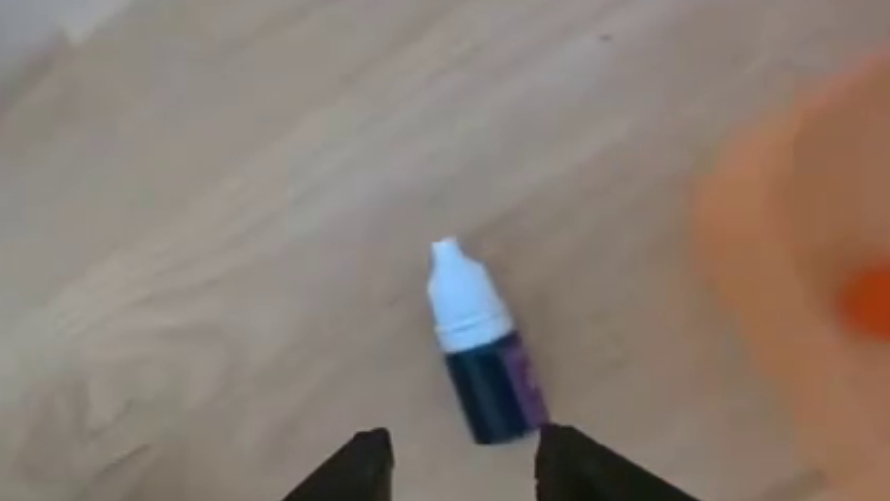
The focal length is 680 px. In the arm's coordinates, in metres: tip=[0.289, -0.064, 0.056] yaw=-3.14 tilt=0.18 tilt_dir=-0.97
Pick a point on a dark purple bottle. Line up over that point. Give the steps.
Dark purple bottle: at (484, 367)
Going straight down, the gripper lands at: (462, 362)
Offset right in the image ≈ 0.005 m
Offset up in the image ≈ -0.001 m
Image right, in the arm's axes = (cos(yaw), sin(yaw)) = (cos(-3.14), sin(-3.14)) = (-1.000, -0.002)
Image up, in the arm's axes = (-sin(yaw), cos(yaw)) = (0.002, -1.000)
Move = offset right · image right + offset up · image up = 0.005 · (-1.000, -0.002) + (-0.001) · (0.002, -1.000) = (-0.005, 0.001) m
Goal = tip + move = (0.289, -0.064) + (-0.005, 0.001) = (0.284, -0.063) m
Length of the move = √((-0.005)² + 0.001²) = 0.005 m
Lined up before the move (within 0.02 m)? 0.005 < 0.02, so yes
